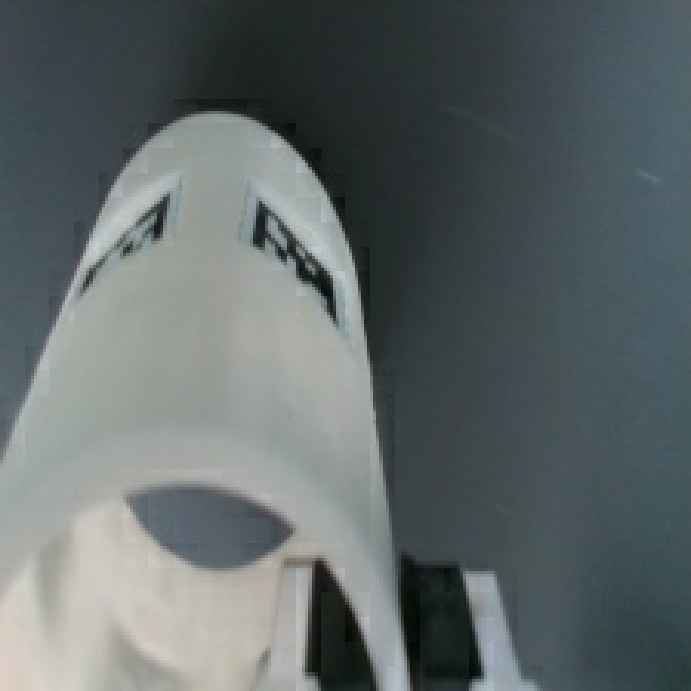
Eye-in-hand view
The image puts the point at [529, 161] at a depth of 6.3 inches.
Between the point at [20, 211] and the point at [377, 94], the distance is 4.9 inches.
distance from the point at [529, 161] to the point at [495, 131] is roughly 0.5 inches
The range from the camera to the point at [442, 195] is 6.4 inches.
